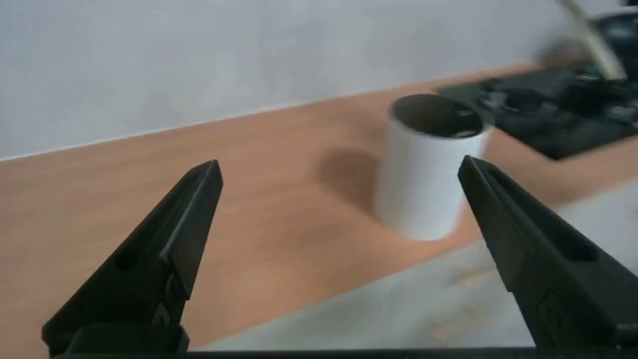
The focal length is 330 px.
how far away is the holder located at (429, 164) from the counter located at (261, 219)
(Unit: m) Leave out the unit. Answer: 0.304
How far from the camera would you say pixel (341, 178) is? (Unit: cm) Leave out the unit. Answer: 67.2
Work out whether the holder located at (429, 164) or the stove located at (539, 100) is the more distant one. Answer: stove
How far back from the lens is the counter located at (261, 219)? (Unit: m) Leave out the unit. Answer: 0.582
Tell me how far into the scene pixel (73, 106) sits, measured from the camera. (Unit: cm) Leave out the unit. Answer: 71.0
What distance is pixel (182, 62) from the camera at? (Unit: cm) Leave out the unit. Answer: 75.2
